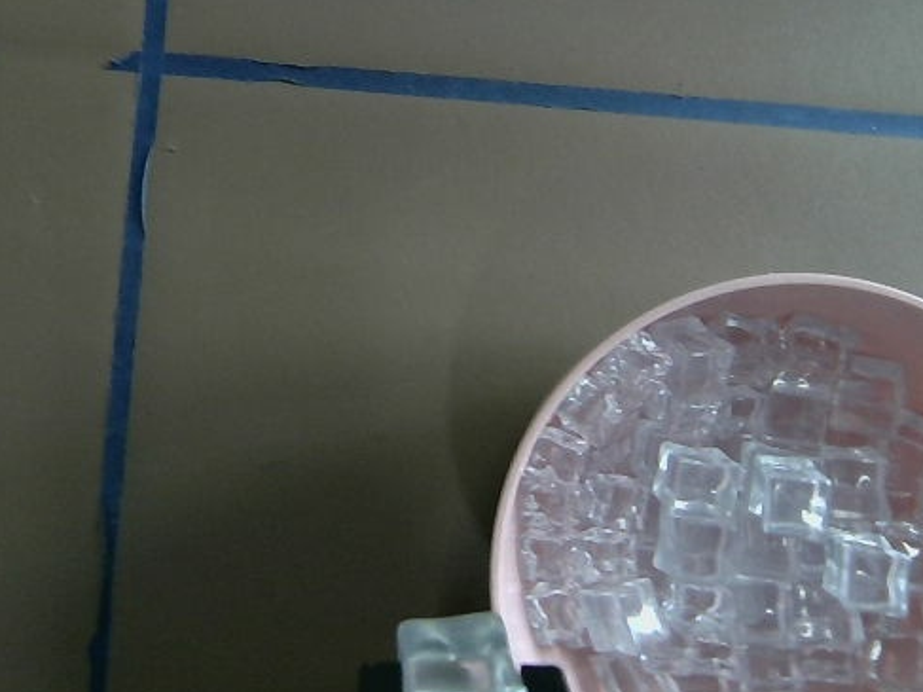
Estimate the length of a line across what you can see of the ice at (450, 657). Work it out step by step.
Actual span ≈ 1.9 cm
Edge pixels: (400, 657), (510, 657)
Apparent span = 510 - 400 = 110 px
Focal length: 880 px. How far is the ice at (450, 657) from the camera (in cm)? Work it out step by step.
Depth = focal length * actual span / apparent span = 880 * 1.9 / 110 = 15.2 cm
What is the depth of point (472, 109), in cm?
38.7
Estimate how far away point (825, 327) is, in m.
0.331
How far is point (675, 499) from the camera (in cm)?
32.4
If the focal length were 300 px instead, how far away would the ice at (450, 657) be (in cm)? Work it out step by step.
Depth = focal length * actual span / apparent span = 300 * 1.9 / 110 = 5.2 cm
